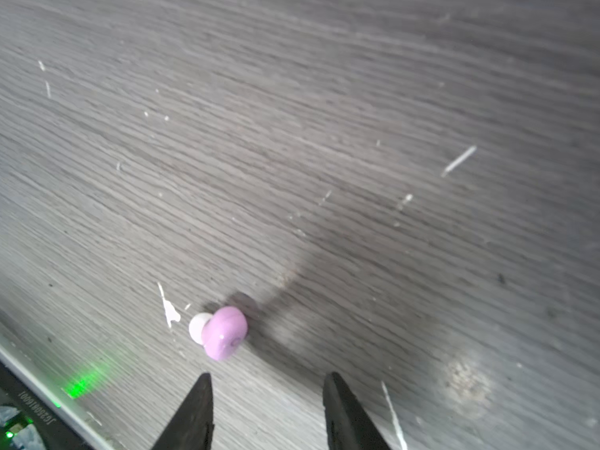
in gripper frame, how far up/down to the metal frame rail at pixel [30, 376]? 7.7 centimetres down
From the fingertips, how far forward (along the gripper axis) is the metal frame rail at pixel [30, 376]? 6.2 centimetres
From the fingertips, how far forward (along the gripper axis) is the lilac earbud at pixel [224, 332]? 1.6 centimetres
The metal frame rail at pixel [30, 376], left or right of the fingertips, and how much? 16.5 centimetres to the left
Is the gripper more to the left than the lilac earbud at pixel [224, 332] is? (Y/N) N
